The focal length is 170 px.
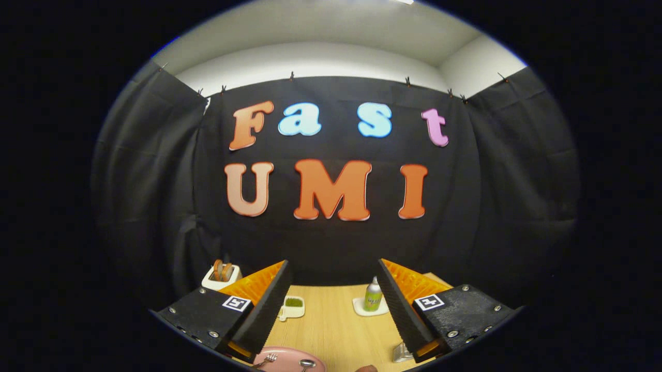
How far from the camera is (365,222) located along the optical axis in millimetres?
747

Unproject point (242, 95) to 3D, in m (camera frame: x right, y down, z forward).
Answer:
(-0.556, -0.679, 0.748)

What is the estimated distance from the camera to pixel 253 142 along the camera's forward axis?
0.75 metres

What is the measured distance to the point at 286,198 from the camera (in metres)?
0.75

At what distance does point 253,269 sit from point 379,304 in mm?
671

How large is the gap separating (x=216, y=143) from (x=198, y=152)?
6.09 inches

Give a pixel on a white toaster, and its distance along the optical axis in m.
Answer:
(221, 276), 0.412 m

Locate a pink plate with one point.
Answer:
(289, 356)

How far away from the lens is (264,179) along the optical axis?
74.4cm

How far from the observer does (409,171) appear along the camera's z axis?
2.466 feet

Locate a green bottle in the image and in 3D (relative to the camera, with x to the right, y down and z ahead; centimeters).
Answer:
(373,295), at (12.8, 38.9, 45.0)

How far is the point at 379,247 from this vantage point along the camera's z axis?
29.58 inches

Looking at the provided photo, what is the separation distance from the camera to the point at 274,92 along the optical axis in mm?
742

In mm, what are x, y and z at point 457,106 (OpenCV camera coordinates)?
(810, -653, 749)

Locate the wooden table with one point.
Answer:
[336,325]

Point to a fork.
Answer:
(268, 358)

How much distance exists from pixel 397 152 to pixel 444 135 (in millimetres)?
355

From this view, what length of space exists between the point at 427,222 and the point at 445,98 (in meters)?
0.91

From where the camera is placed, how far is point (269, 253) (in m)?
0.74
